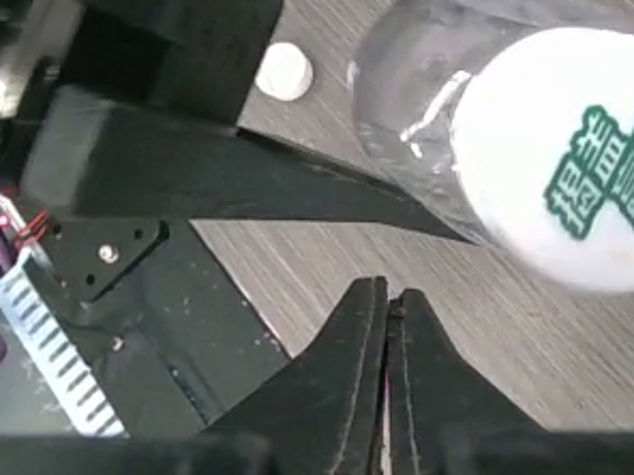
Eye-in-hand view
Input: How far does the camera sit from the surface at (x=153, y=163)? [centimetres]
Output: 15.7 centimetres.
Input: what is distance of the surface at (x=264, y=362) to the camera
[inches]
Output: 18.5 inches.
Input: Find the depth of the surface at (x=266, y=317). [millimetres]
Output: 473 millimetres.
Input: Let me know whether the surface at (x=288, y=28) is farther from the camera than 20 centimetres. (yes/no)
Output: Yes.
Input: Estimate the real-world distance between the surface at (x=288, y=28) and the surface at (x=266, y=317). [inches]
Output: 6.6 inches.
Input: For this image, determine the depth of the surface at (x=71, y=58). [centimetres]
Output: 15.8 centimetres.
